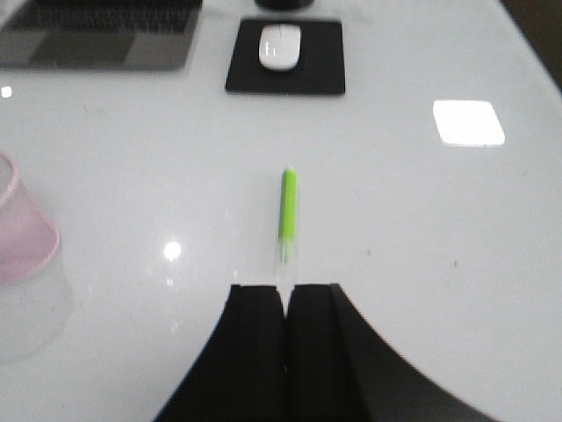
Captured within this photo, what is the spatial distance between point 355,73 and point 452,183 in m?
0.22

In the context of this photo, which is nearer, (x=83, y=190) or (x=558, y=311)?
(x=558, y=311)

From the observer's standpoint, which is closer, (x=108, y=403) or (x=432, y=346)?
(x=108, y=403)

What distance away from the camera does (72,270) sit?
0.41 metres

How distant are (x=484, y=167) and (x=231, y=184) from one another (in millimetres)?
288

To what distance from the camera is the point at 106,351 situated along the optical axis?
36.4 centimetres

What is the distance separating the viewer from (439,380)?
0.35 meters

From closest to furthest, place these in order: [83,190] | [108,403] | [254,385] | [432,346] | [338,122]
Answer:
1. [254,385]
2. [108,403]
3. [432,346]
4. [83,190]
5. [338,122]

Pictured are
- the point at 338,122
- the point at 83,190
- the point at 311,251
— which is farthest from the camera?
the point at 338,122

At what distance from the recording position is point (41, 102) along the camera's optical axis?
0.56 m

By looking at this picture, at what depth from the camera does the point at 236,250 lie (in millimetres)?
426

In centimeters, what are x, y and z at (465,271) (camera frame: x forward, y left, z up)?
(41.2, -17.8, -6.7)

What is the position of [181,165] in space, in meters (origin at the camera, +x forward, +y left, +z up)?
(0.497, 0.111, 0.040)

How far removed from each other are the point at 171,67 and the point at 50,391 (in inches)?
16.72

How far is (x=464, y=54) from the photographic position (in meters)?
0.64

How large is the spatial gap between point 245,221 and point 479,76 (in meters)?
0.40

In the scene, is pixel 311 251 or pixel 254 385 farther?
pixel 311 251

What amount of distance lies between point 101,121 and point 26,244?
0.21 m

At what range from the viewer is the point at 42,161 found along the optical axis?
0.50 meters

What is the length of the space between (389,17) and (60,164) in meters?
0.55

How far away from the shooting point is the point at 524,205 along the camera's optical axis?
0.46 m

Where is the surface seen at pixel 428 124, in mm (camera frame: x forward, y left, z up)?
(543, -187, 95)

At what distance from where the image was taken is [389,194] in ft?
1.55
